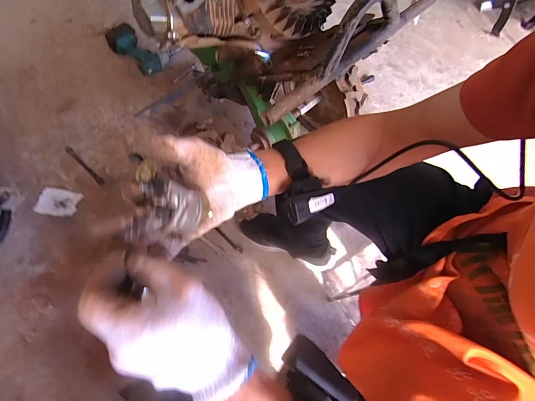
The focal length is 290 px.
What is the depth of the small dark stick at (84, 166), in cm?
98.5
